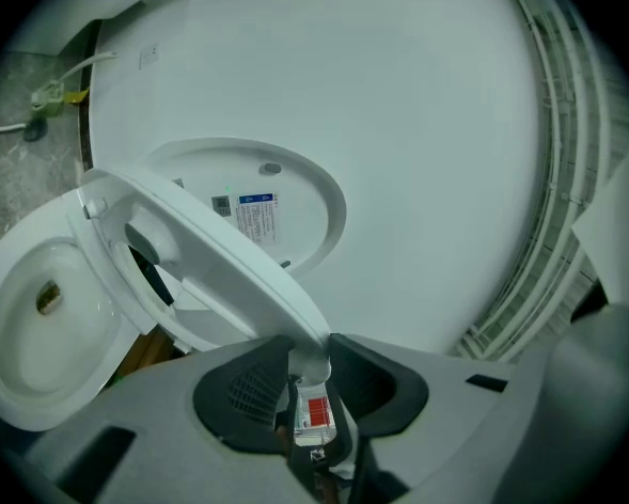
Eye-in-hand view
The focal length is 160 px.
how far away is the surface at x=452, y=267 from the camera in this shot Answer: Along the camera's viewing axis, the surface at x=452, y=267 is 71.7 cm out.
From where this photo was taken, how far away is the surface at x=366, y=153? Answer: From the viewpoint of this photo, the surface at x=366, y=153 is 40.8 cm away.
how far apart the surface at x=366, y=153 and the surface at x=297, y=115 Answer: Going straight from the surface at x=366, y=153 to the surface at x=297, y=115 covers 21.3 cm.
